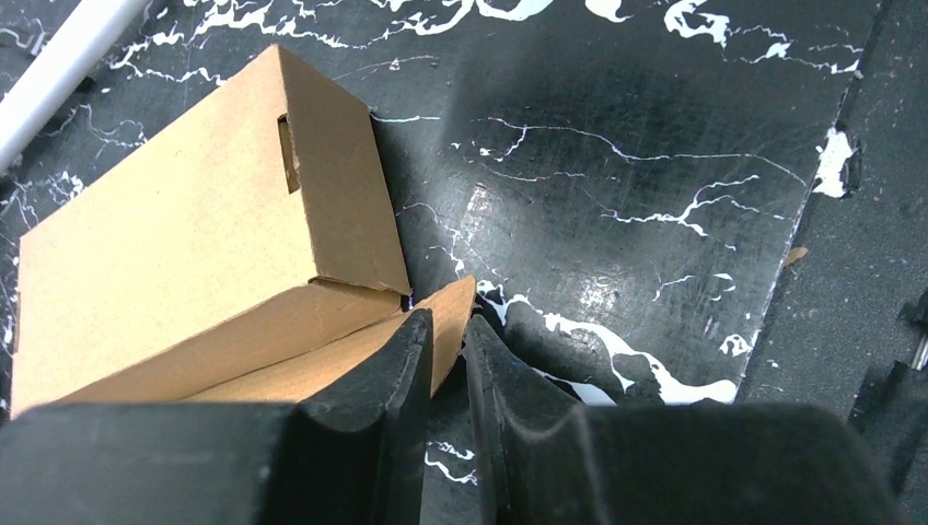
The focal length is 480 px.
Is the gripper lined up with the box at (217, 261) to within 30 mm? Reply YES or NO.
NO.
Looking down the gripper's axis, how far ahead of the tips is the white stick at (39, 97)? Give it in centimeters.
22.1 cm.
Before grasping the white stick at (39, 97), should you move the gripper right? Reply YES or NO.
NO.
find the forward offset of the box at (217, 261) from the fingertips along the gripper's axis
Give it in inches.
0.9 in.
